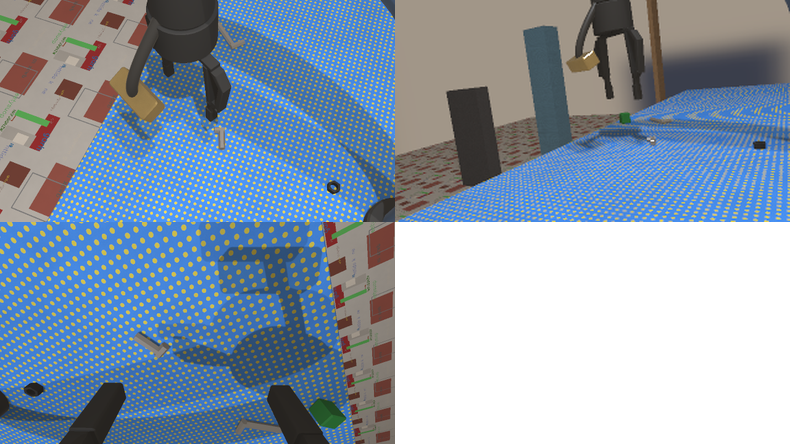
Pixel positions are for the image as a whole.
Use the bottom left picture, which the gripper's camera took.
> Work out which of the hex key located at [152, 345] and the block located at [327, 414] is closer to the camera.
hex key
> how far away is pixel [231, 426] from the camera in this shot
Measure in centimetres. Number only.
23.9
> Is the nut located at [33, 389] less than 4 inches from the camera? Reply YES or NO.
NO
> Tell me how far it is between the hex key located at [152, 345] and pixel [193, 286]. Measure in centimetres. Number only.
7.5
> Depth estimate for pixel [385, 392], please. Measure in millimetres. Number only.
1178
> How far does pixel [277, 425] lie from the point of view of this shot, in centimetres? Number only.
23.5
